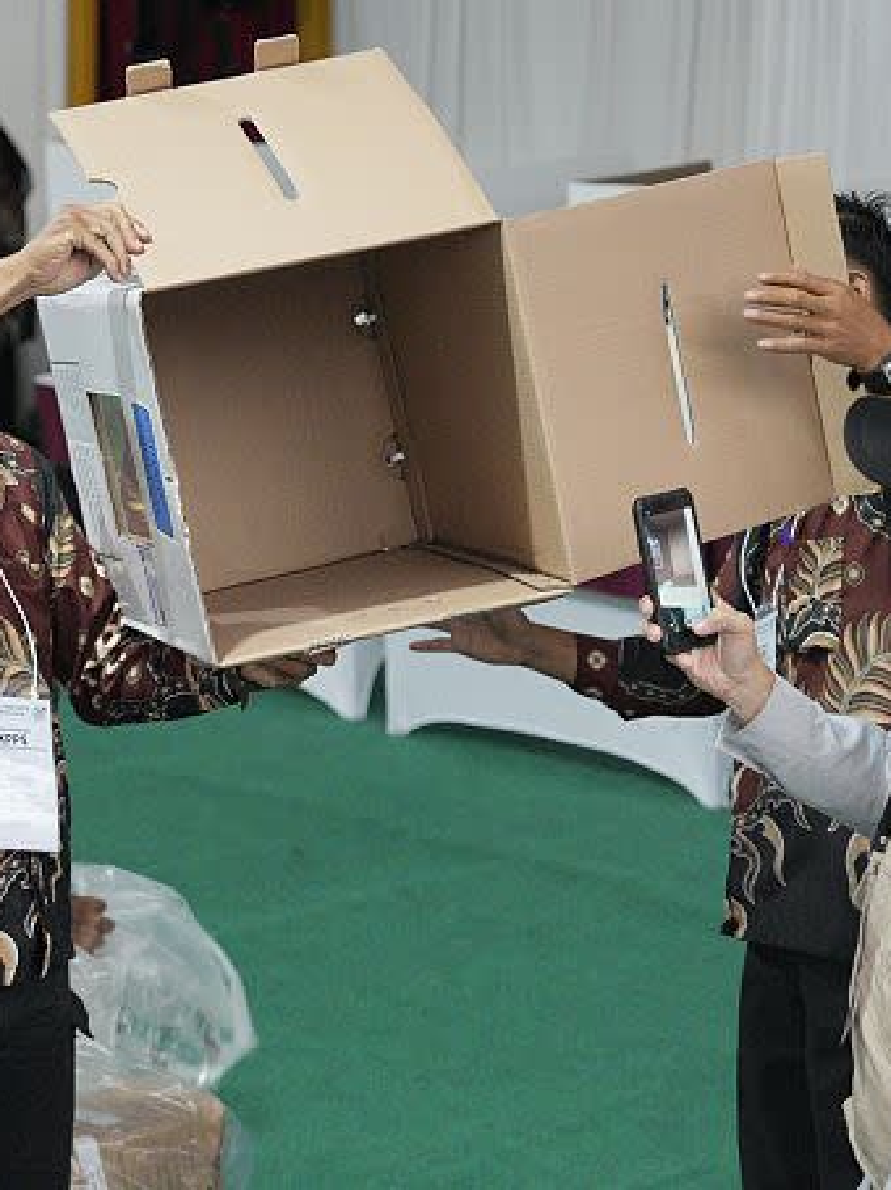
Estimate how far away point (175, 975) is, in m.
3.94
